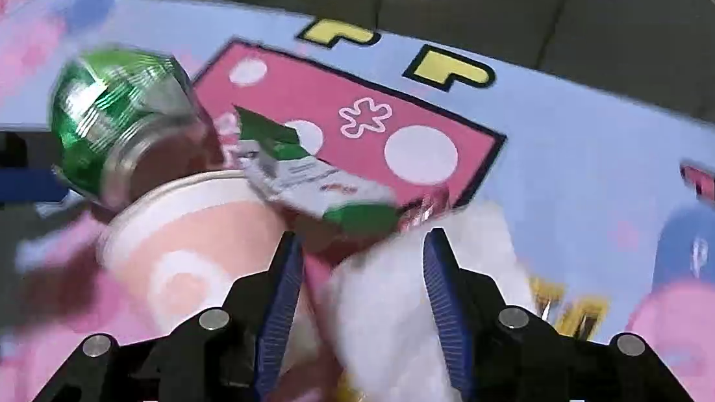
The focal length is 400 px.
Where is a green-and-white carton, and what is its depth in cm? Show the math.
Position in the image: (319, 184)
Edge pixels: (239, 139), (390, 233)
Span in the image = √((390 − 239)² + (233 − 139)²) = 178 px
True span ≈ 7.5 cm
Depth = focal length × true span / span in the image = 400 × 7.5 / 178 = 16.9 cm
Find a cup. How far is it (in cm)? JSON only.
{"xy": [189, 242], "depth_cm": 14.0}
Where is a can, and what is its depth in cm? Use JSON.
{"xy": [118, 119], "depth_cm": 17.4}
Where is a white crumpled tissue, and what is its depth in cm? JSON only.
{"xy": [404, 307], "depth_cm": 14.4}
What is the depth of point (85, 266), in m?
0.18
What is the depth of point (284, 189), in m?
0.15
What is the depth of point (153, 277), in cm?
13.2
